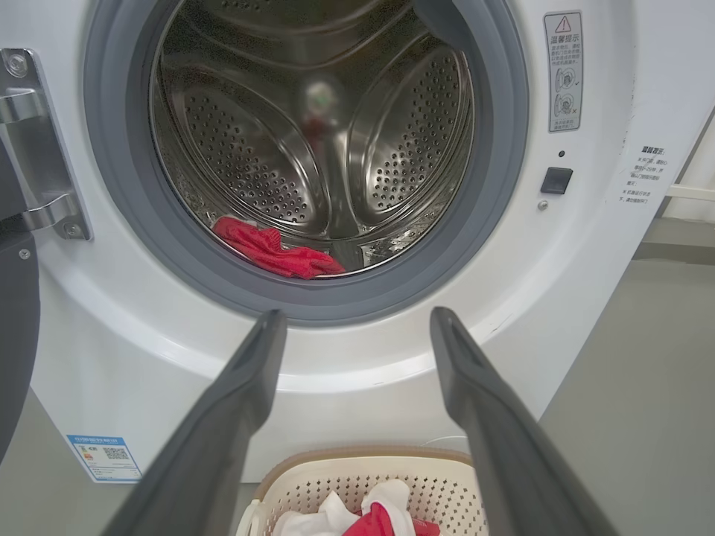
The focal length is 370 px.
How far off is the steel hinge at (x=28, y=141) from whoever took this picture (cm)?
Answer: 25.6 centimetres.
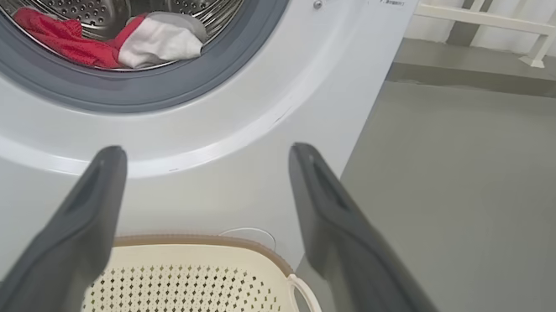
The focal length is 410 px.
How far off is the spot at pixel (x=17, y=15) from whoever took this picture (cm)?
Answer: 44.3 centimetres.
